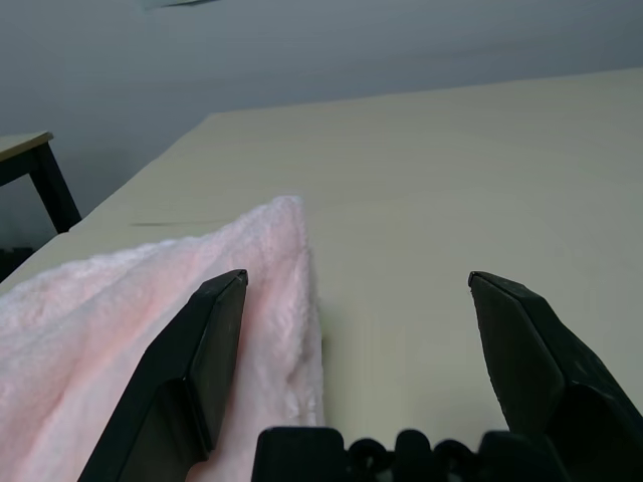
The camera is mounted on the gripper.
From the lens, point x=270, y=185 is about 47 cm away.
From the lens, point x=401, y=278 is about 28 cm away.
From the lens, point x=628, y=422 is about 6 cm away.
